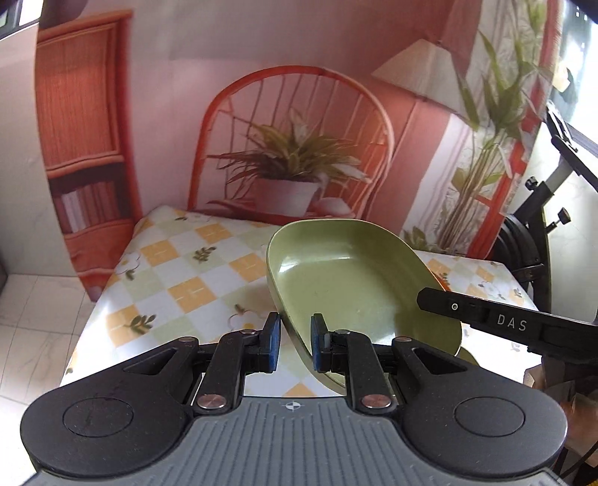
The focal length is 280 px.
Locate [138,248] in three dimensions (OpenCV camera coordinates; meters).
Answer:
(-0.273, -0.008, 0.440)

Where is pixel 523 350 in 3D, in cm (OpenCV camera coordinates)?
(48.3, 20.5, 40.7)

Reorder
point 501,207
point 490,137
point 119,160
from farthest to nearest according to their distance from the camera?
point 501,207 → point 490,137 → point 119,160

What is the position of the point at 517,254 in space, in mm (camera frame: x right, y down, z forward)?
(792, 6, 750)

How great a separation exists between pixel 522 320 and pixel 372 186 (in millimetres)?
553

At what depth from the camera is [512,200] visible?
2.463 ft

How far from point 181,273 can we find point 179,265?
0.02m

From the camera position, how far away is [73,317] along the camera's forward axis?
791 mm

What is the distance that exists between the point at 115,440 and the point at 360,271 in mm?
211

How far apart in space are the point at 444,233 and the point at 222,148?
0.65 metres

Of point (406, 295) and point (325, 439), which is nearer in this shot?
point (325, 439)

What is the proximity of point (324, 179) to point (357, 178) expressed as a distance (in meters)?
0.08

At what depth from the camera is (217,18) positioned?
317 mm

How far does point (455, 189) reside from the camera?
65.6cm

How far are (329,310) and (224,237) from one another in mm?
354

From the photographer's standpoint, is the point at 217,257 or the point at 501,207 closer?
the point at 217,257

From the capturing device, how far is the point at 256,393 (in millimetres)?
299

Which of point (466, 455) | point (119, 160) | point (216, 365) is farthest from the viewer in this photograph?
point (119, 160)

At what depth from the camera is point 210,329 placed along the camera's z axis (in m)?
0.35

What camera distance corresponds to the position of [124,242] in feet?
1.91

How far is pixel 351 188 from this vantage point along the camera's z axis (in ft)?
2.06

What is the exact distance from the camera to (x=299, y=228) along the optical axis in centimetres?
21.5

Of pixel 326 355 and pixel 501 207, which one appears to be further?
pixel 501 207
